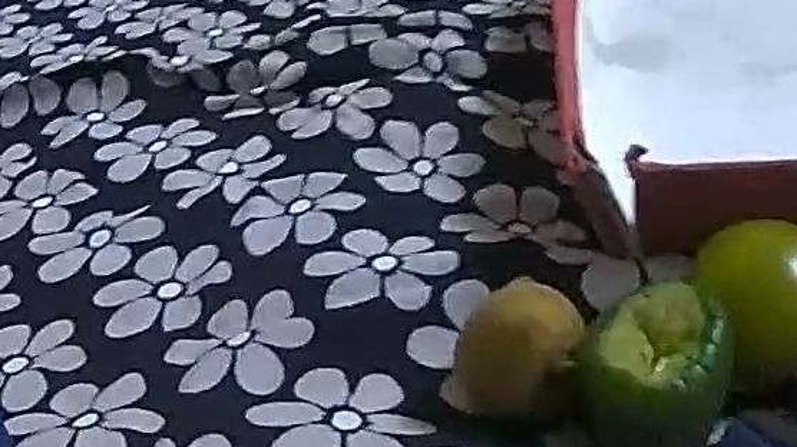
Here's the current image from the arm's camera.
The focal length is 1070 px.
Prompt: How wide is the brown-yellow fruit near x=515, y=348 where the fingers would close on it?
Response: about 2.3 centimeters

